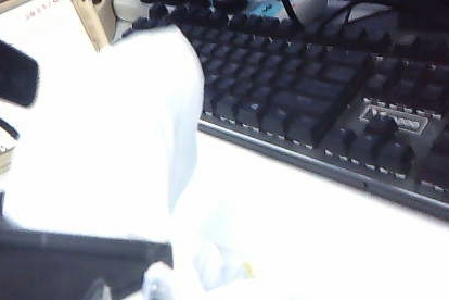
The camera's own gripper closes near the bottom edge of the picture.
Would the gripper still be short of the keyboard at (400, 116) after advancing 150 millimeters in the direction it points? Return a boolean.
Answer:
True
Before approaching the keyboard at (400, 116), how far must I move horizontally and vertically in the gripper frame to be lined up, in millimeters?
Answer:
Go 160 millimeters right and 107 millimeters down.
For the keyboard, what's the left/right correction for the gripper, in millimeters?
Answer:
That's 160 millimeters right.
